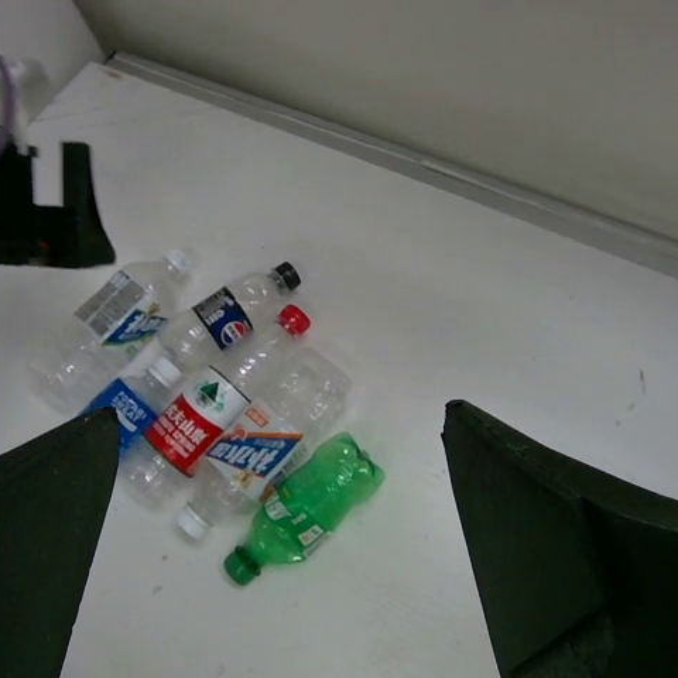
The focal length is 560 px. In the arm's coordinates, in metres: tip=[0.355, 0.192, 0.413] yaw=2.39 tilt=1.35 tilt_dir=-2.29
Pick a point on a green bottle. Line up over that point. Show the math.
Green bottle: pixel (341, 476)
Where the gripper would land: (357, 565)
Error right in the picture ≈ -0.008 m
Error up in the picture ≈ 0.065 m
Picture right, in the arm's axes = (cos(yaw), sin(yaw)) = (cos(2.39), sin(2.39)) = (-0.731, 0.683)
Picture up, in the arm's axes = (-sin(yaw), cos(yaw)) = (-0.683, -0.731)
Move = error right × picture right + error up × picture up = -0.008 × (-0.731, 0.683) + 0.065 × (-0.683, -0.731) = (-0.039, -0.053) m
Target = tip + move = (0.355, 0.192) + (-0.039, -0.053) = (0.316, 0.139) m
Distance to move = √((-0.039)² + (-0.053)²) = 0.066 m
Lined up already (within 0.02 m)? 0.066 ≥ 0.02, so no
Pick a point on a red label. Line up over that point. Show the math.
Red label: pixel (180, 434)
Where the gripper would land: (357, 565)
Error right in the picture ≈ -0.151 m
Error up in the picture ≈ 0.108 m
Picture right, in the arm's axes = (cos(yaw), sin(yaw)) = (cos(2.39), sin(2.39)) = (-0.731, 0.683)
Picture up, in the arm's axes = (-sin(yaw), cos(yaw)) = (-0.683, -0.731)
Move = error right × picture right + error up × picture up = -0.151 × (-0.731, 0.683) + 0.108 × (-0.683, -0.731) = (0.037, -0.182) m
Target = tip + move = (0.355, 0.192) + (0.037, -0.182) = (0.392, 0.010) m
Distance to move = √(0.037² + (-0.182)²) = 0.186 m
Lined up already (within 0.02 m)? 0.186 ≥ 0.02, so no
